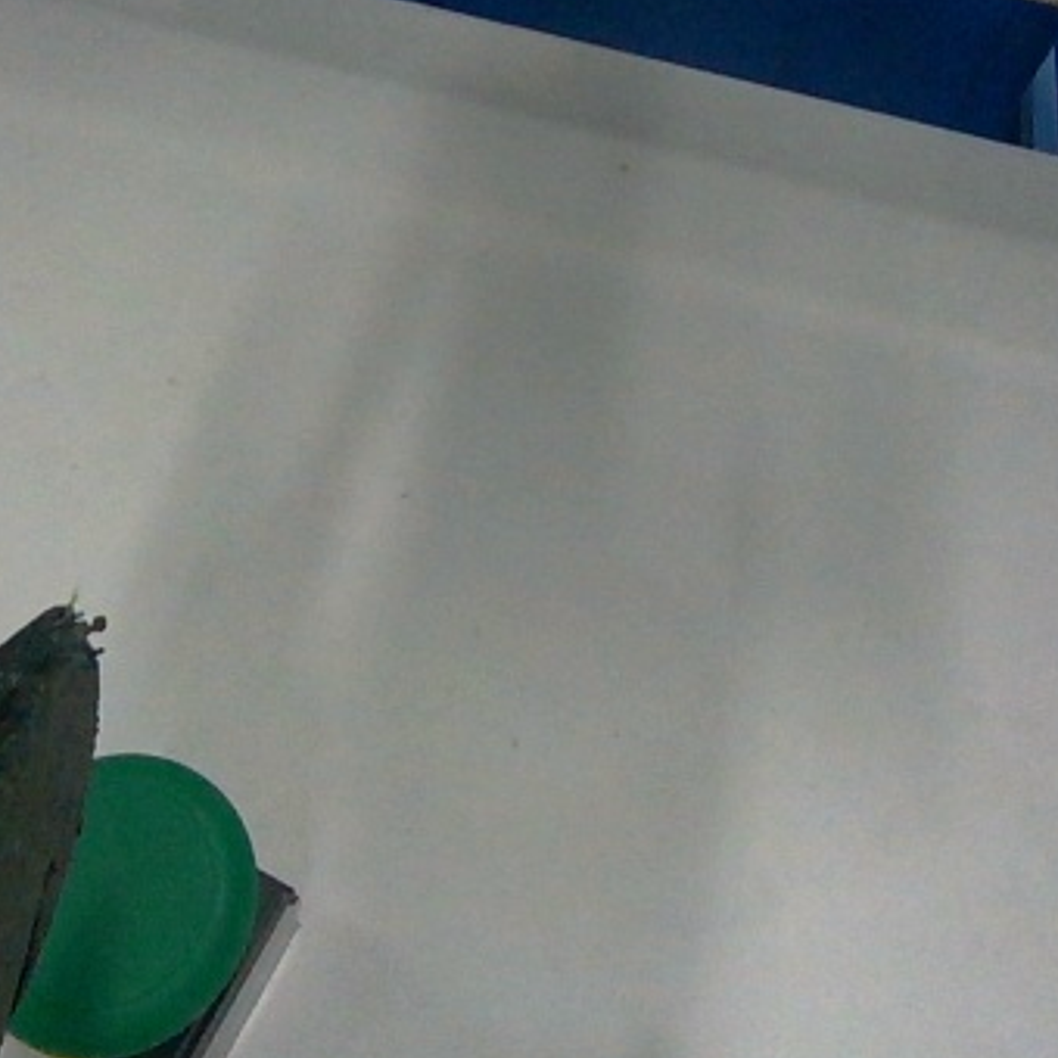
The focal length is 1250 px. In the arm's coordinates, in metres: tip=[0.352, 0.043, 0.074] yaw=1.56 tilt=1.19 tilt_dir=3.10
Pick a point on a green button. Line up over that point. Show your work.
Green button: at (141, 903)
Going straight down, the gripper lands at: (470, 1023)
Error right in the image ≈ -0.048 m
Error up in the image ≈ -0.001 m
Image right, in the arm's axes = (cos(yaw), sin(yaw)) = (cos(1.56), sin(1.56)) = (0.011, 1.000)
Image up, in the arm's axes = (-sin(yaw), cos(yaw)) = (-1.000, 0.011)
Move = error right × image right + error up × image up = -0.048 × (0.011, 1.000) + (-0.001) × (-1.000, 0.011) = (0.000, -0.048) m
Goal = tip + move = (0.352, 0.043) + (0.000, -0.048) = (0.352, -0.005) m
Length of the move = √(0.000² + (-0.048)²) = 0.048 m
Lined up to begin with (within 0.02 m)? 0.048 ≥ 0.02, so no
